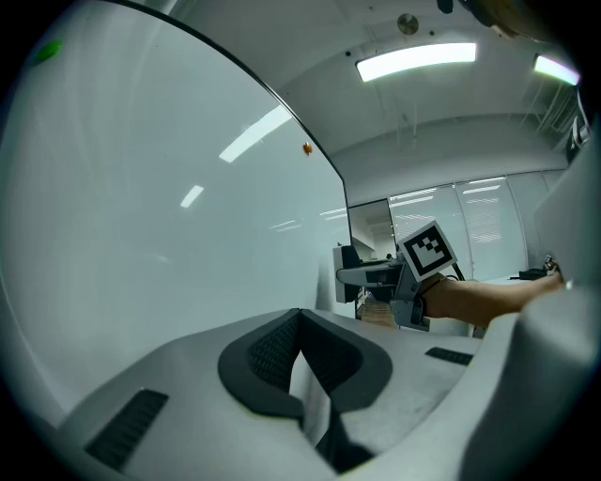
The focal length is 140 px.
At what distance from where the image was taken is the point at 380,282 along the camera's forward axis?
214mm

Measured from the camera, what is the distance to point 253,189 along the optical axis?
16.5 centimetres

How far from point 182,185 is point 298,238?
0.173 meters

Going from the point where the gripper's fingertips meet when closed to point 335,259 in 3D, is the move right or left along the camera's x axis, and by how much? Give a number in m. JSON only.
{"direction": "right", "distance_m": 0.061}

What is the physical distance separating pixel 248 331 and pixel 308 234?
0.208 meters

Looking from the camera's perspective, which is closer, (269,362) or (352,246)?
(269,362)

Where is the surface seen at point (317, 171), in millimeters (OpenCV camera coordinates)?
(44, -183, 351)

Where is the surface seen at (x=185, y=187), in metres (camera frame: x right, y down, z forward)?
(-0.100, -0.046, 0.099)

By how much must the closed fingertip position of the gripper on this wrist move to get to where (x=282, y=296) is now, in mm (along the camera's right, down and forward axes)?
(-33, 22, 73)

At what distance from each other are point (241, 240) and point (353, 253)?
8.45 inches

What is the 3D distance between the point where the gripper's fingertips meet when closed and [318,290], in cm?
16.6

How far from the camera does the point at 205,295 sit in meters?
0.104

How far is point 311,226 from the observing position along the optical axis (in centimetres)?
27.6

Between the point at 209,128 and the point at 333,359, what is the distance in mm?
232

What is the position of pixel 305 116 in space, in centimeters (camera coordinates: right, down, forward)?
(7.1, -196.3, 180.9)

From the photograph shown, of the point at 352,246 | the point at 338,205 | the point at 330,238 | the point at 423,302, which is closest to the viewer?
the point at 423,302

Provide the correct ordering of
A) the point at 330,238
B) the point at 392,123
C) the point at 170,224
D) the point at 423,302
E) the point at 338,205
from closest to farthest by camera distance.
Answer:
the point at 170,224, the point at 423,302, the point at 330,238, the point at 338,205, the point at 392,123

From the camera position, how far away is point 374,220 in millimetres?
2471

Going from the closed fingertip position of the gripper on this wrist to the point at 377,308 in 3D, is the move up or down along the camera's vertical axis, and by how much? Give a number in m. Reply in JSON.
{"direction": "down", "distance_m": 1.724}

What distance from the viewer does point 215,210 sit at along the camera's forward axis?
122mm

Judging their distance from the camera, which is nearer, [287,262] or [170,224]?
[170,224]

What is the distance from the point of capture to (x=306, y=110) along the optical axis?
1706mm

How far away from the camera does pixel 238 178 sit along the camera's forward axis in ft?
0.486

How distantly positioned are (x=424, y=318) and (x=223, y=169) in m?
0.337

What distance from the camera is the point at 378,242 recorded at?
8.014 ft

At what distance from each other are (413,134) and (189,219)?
3.054m
